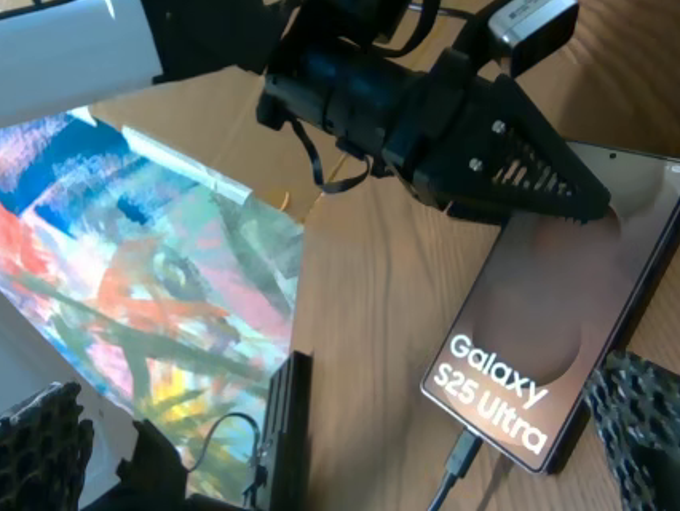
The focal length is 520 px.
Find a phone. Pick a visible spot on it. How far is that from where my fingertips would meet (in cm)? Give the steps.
Where the fingertips would meet: pixel (316, 411), depth ≈ 9.5 cm
Phone: pixel (569, 273), depth ≈ 27.6 cm
Ahead = object depth − fingertip depth = 27.6 − 9.5 = 18.1 cm
Right of the fingertips ≈ 13.4 cm
Down from the fingertips ≈ -0.7 cm
Straight-line distance = √(ahead² + right² + down²) = √(18.1² + 13.4² + (-0.7)²) = 22.5 cm
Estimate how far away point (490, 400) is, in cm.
28.2
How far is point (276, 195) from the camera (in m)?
0.90
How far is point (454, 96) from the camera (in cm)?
25.0
